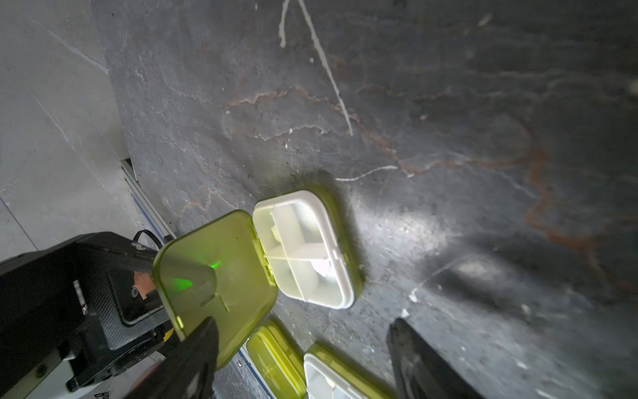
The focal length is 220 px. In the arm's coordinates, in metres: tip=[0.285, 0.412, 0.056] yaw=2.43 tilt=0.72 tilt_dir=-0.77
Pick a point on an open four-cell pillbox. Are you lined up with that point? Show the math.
Open four-cell pillbox: at (303, 248)
Where the gripper would land if lowered straight down: (353, 278)
Gap right in the picture ≈ -0.031 m
Gap up in the picture ≈ 0.007 m
Picture right, in the arm's axes = (cos(yaw), sin(yaw)) = (cos(2.43), sin(2.43)) = (-0.757, 0.653)
Picture up, in the arm's axes = (-sin(yaw), cos(yaw)) = (-0.653, -0.757)
Move = gap right × picture right + gap up × picture up = -0.031 × (-0.757, 0.653) + 0.007 × (-0.653, -0.757) = (0.019, -0.026) m
New position = tip + move = (0.285, 0.412) + (0.019, -0.026) = (0.304, 0.386) m
Length of the move = √(0.019² + (-0.026)²) = 0.032 m
Lined up (within 0.02 m)? 0.032 ≥ 0.02, so no
